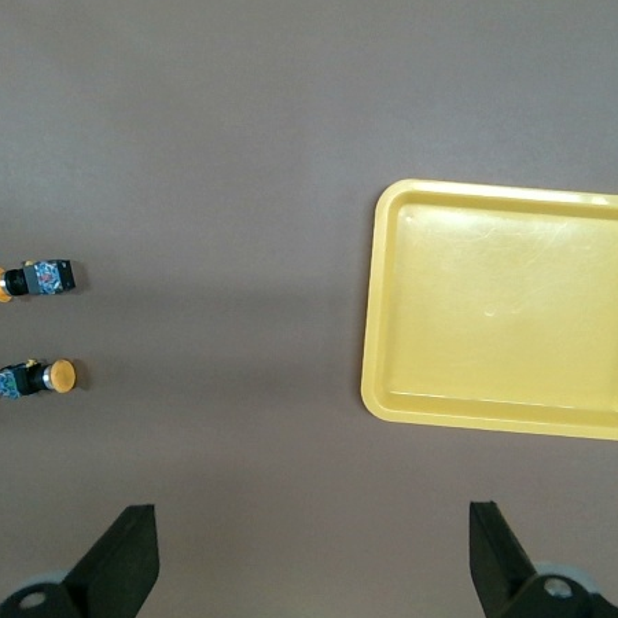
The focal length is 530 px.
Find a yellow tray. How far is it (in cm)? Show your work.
Pixel: (525, 306)
Opposite edges: (517, 430), (537, 189)
Size in pixels = √((537 - 517)² + (430 - 189)²) = 242 px
Physical size ≈ 26.2 cm
Depth = focal length × physical size / size in pixels = 530 × 26.2 / 242 = 57.4 cm
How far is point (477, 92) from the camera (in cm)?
55.6
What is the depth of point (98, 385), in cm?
63.0
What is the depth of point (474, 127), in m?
0.56
